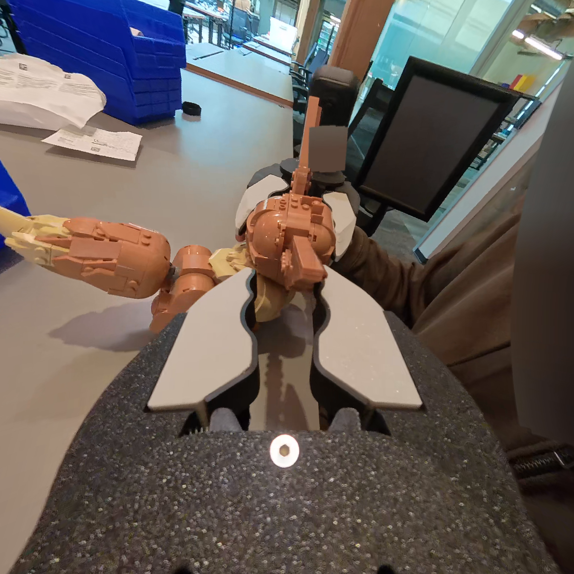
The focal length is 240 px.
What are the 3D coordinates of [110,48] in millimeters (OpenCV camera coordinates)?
(-394, -532, 538)

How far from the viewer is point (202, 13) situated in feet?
14.305

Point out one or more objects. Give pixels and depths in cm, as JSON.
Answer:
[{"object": "black flat screen", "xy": [431, 146], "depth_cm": 60.7}, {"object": "brown sleeve", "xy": [404, 279], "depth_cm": 39.0}, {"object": "blue ribbed plastic bins", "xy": [124, 56], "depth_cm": 54.2}, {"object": "grey matte tabletop", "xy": [93, 192], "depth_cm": 31.8}]

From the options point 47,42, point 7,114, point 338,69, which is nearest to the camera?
point 338,69

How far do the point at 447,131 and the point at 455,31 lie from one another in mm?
3833

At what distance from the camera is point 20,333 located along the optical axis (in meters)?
0.187

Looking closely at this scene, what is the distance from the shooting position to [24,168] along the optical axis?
0.309m

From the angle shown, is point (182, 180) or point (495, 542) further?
point (182, 180)

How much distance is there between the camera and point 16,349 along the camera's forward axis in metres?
0.180

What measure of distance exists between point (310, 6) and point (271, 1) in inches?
42.76

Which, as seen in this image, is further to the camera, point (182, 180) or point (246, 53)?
point (246, 53)

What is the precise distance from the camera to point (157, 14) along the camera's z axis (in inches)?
24.96

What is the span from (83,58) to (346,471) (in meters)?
0.917

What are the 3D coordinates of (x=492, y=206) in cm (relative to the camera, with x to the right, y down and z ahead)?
(148.3, -57.9, 173.8)

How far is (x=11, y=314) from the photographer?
0.194 meters

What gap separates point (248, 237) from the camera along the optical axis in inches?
7.08

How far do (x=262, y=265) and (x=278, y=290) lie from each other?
0.025 m

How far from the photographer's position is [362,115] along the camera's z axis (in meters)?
1.328
